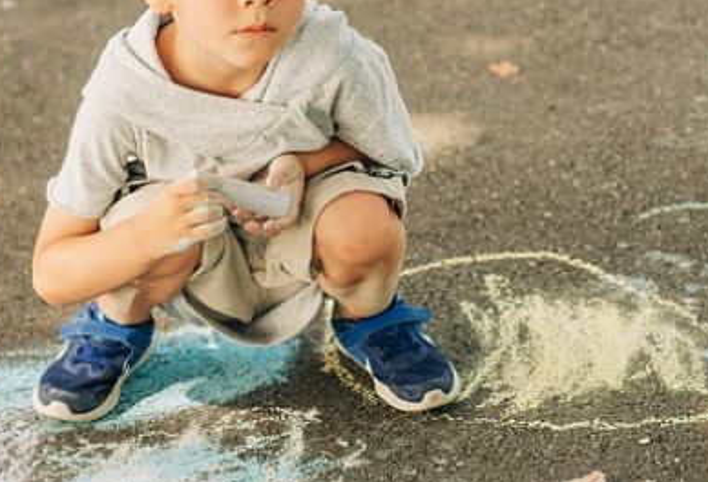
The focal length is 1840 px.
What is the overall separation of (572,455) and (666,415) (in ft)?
0.62

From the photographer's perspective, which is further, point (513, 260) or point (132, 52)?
point (513, 260)

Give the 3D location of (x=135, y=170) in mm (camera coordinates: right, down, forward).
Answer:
(-346, -112, 2912)

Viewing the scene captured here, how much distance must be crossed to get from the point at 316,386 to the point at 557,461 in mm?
461

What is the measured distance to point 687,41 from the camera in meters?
4.23

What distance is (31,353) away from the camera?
10.6ft

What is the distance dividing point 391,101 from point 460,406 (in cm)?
51

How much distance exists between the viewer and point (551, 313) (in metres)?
3.24

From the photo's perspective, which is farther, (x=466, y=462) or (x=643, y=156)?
(x=643, y=156)

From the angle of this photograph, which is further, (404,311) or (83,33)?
(83,33)

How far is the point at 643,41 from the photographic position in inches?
167

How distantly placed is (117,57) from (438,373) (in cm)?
72

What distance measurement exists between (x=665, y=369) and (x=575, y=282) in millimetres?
333

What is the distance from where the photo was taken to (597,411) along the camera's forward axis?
2959mm

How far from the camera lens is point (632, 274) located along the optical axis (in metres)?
3.34

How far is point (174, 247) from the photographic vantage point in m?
2.71

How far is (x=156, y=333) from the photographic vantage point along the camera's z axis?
3264 mm

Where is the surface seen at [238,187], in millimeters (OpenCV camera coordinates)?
(-170, -79, 2699)

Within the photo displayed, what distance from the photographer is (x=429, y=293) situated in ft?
10.9

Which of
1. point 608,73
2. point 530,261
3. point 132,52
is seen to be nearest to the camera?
point 132,52

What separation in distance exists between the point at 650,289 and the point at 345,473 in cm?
75

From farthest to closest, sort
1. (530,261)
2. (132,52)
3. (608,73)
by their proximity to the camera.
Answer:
(608,73) → (530,261) → (132,52)

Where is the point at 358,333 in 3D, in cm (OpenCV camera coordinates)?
(1, 15, 305)
